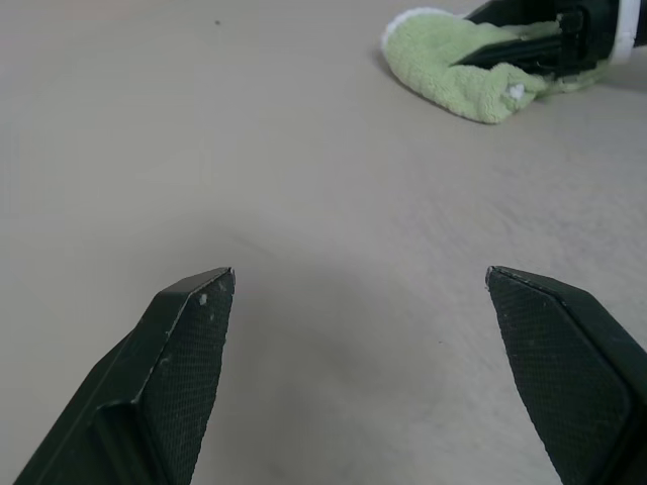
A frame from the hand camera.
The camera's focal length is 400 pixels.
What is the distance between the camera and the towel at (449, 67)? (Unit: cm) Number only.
26.5

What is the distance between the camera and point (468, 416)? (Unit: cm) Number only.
13.9

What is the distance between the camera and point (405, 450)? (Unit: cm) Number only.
13.1

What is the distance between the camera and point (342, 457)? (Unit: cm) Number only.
12.8

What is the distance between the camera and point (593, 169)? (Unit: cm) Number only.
21.9

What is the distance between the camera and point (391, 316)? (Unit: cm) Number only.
16.1

